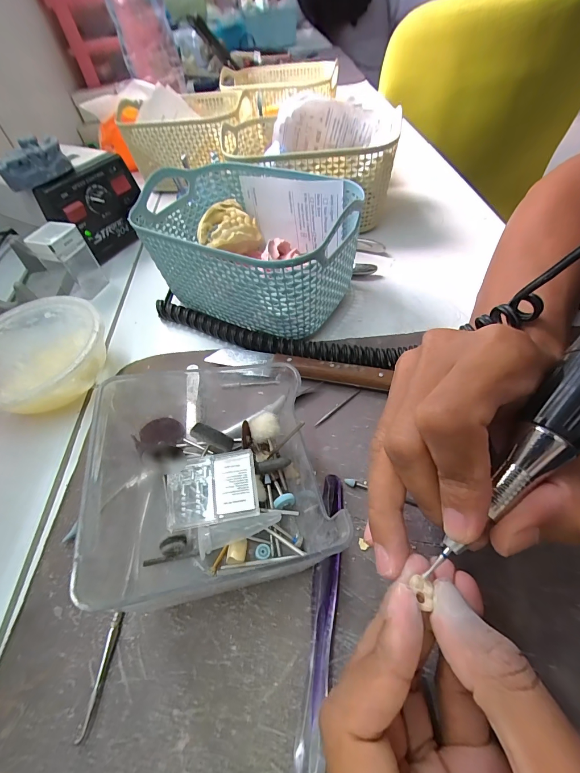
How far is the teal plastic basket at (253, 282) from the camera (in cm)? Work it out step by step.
Edge pixels: (128, 219), (360, 219)
Physical size: about 19.6 cm
Size in pixels = 360 - 128 = 232 px
Focal length: about 330 px
Depth = focal length * physical size / size in pixels = 330 * 19.6 / 232 = 27.9 cm
